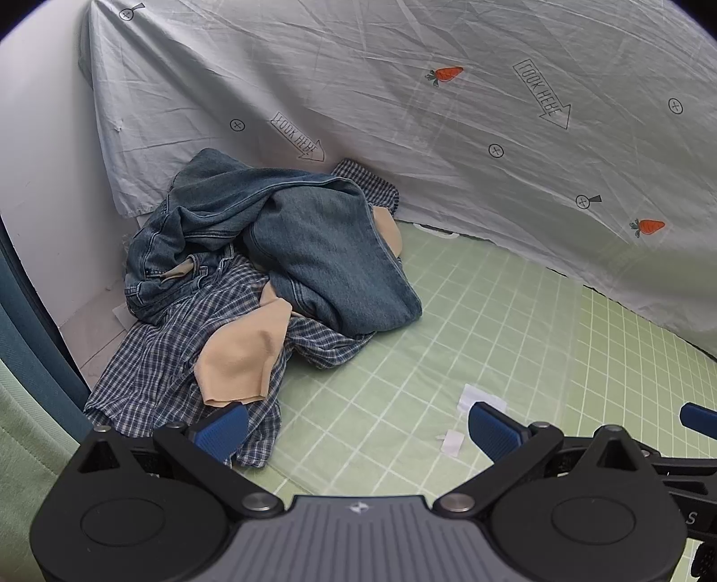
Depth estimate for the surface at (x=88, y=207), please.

405 millimetres

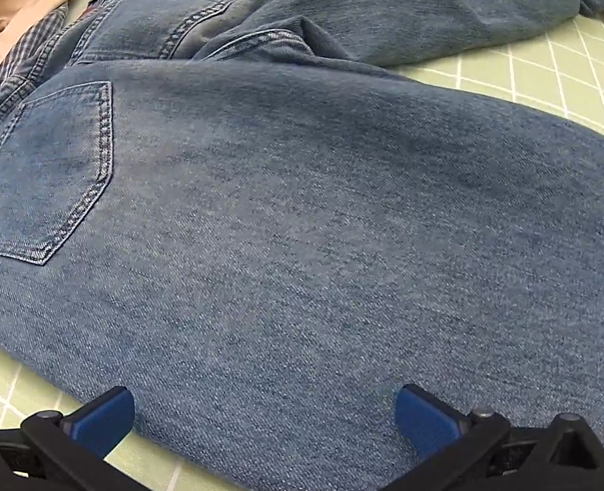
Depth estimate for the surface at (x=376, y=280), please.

162 millimetres

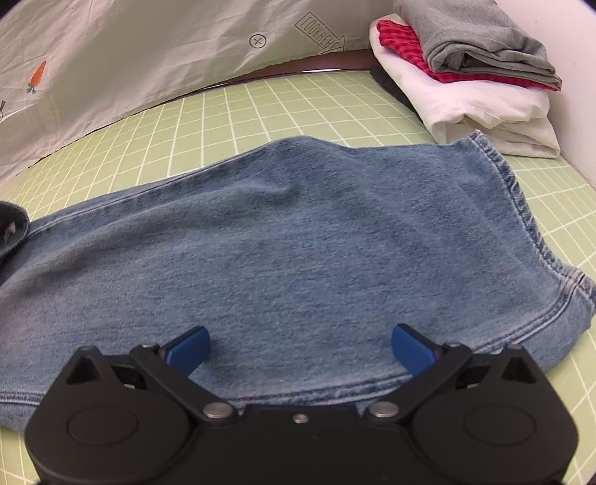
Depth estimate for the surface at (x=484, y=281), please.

158 millimetres

